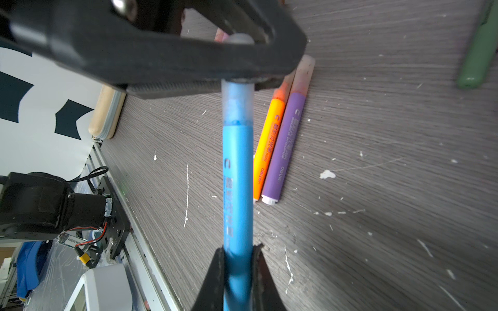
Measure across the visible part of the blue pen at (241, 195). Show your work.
Real size ≈ 1.3 cm
Endpoints: (223, 195), (252, 195)
Apparent size = 252 − 223 = 29 px
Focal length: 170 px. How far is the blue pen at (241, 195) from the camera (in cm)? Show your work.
Distance = focal length × real size ÷ apparent size = 170 × 1.3 ÷ 29 = 7.6 cm
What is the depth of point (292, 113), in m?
0.159
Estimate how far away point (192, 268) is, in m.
0.200
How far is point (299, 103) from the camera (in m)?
0.159
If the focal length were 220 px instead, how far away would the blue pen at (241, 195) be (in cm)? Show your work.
Distance = focal length × real size ÷ apparent size = 220 × 1.3 ÷ 29 = 9.9 cm
